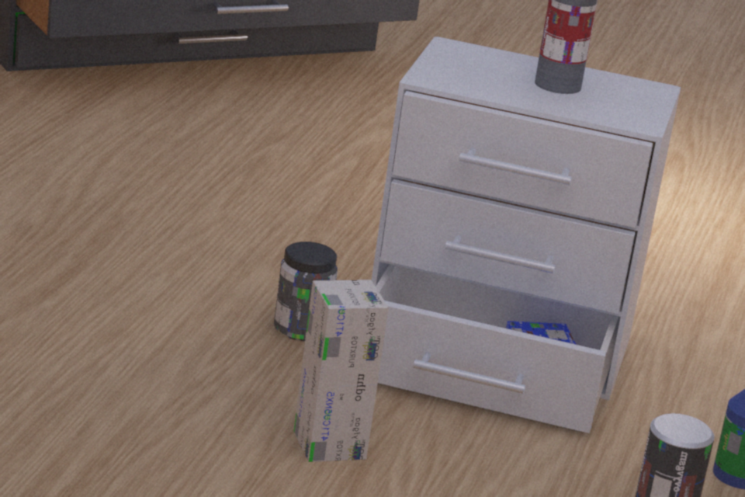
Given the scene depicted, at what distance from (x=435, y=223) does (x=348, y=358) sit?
0.301 meters

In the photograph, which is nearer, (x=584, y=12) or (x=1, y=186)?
(x=584, y=12)

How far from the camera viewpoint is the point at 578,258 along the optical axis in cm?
253.0

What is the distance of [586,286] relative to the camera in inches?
100.09

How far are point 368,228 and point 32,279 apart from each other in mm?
535

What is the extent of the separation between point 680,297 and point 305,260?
2.016ft

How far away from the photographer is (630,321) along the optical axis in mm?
2701

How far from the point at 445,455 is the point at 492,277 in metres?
0.261

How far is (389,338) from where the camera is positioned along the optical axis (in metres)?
2.525

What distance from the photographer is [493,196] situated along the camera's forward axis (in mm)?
2528

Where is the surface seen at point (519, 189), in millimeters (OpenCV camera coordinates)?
(181, -73, 2515)

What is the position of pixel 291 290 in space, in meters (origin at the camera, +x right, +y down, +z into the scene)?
(-0.104, 0.053, 2.615)

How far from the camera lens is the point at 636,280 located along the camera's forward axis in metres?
2.618

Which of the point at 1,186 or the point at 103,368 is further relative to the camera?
the point at 1,186

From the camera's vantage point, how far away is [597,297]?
8.347ft

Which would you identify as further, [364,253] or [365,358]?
[364,253]

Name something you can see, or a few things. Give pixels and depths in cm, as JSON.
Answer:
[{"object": "jar", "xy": [299, 283], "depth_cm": 260.7}]

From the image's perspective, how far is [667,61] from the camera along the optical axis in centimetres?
386.3
